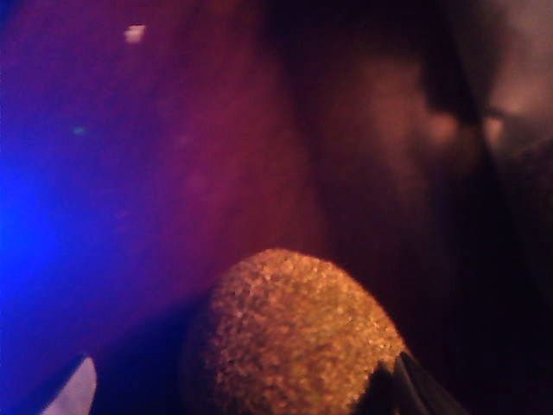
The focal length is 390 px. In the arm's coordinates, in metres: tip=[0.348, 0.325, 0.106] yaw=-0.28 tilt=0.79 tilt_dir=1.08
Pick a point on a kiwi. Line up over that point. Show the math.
Kiwi: at (294, 337)
Where the gripper would land: (242, 356)
Gap right in the image ≈ 0.013 m
Gap up in the image ≈ 0.005 m
Image right, in the arm's axes = (cos(yaw), sin(yaw)) = (cos(-0.28), sin(-0.28)) = (0.961, -0.276)
Image up, in the arm's axes = (-sin(yaw), cos(yaw)) = (0.276, 0.961)
Move = gap right × image right + gap up × image up = 0.013 × (0.961, -0.276) + 0.005 × (0.276, 0.961) = (0.014, 0.001) m
Goal = tip + move = (0.348, 0.325) + (0.014, 0.001) = (0.362, 0.326) m
Distance to move = √(0.014² + 0.001²) = 0.014 m
Lined up before the move (within 0.02 m)? 0.014 < 0.02, so yes
